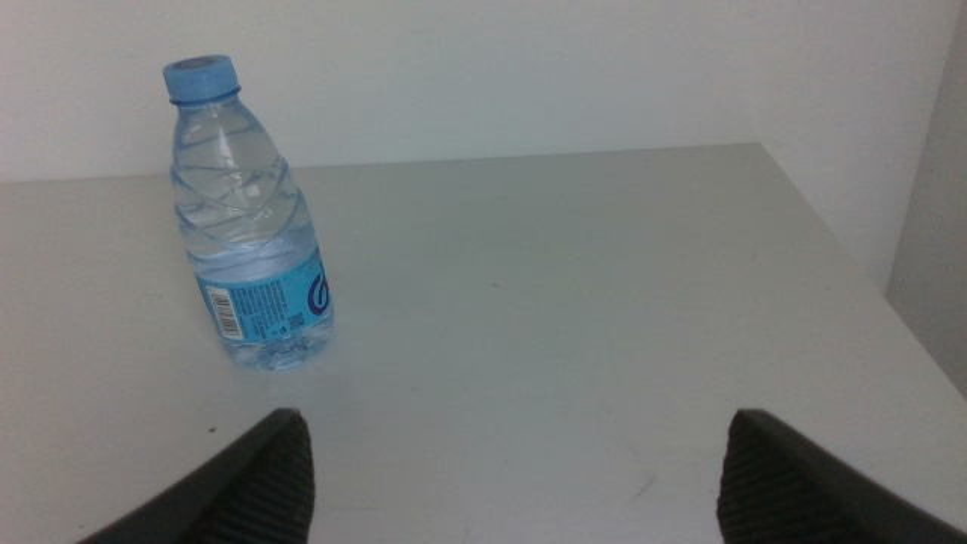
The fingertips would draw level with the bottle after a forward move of 22.4 centimeters.
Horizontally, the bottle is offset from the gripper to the left.
